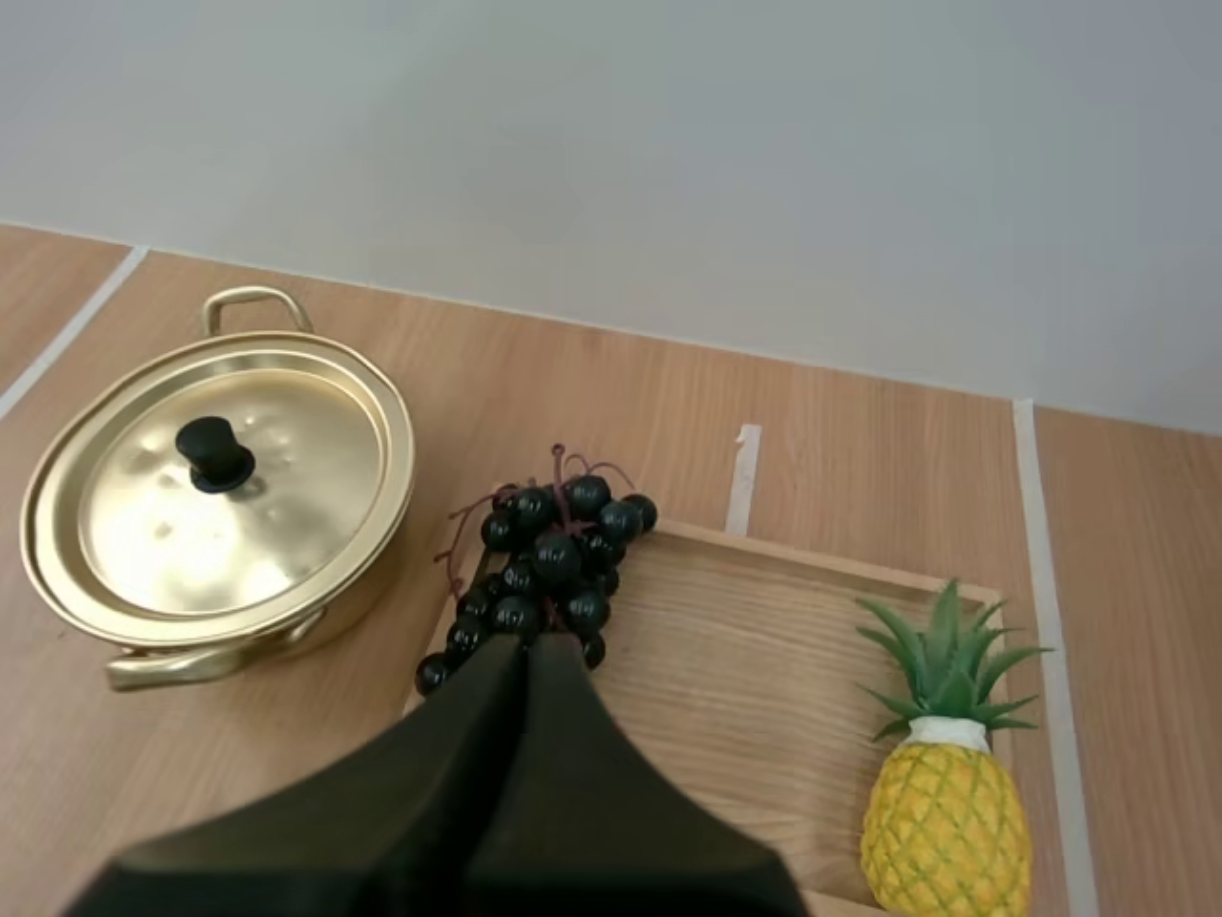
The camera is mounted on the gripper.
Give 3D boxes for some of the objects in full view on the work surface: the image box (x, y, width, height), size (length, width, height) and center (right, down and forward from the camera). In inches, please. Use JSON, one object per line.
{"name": "gold pot", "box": [21, 287, 395, 405], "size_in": [6.5, 6.5, 4.0], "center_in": [-6.8, 0.8, 13.9]}

